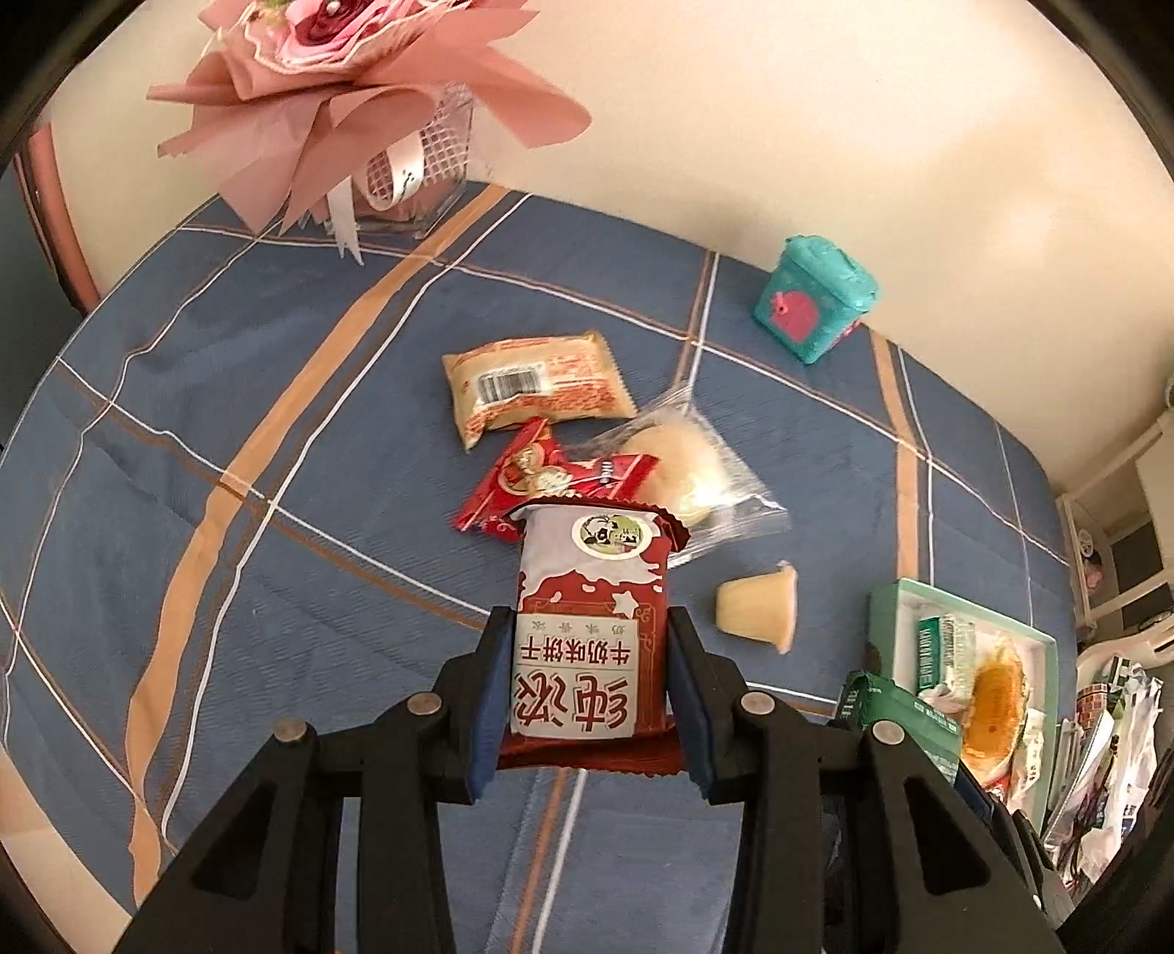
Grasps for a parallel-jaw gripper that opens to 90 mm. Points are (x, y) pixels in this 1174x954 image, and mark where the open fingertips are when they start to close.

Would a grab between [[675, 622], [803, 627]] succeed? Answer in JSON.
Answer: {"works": true}

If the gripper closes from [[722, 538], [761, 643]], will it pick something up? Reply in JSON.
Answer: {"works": false, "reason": "finger_hits_object"}

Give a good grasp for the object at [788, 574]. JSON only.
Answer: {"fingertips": [[697, 583], [793, 638]]}

